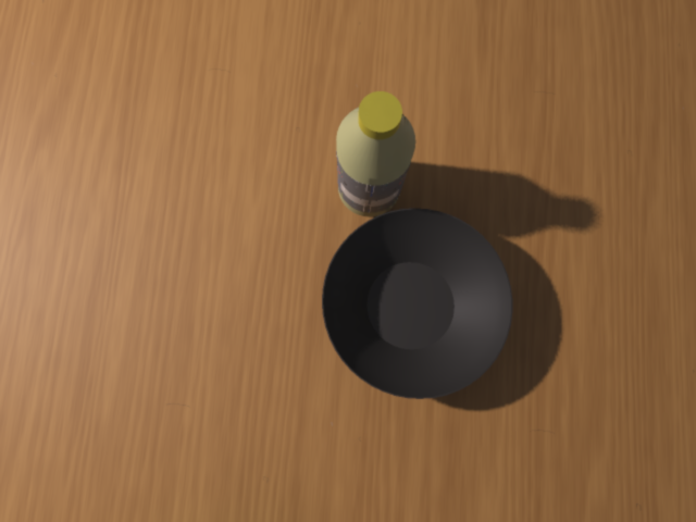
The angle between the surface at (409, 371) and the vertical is 43°.
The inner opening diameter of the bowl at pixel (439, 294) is 0.16m.
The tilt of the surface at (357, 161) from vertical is 29°.
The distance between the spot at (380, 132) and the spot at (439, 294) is 0.20m.
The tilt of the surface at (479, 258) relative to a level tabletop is 50°.
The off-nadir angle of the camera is 10°.
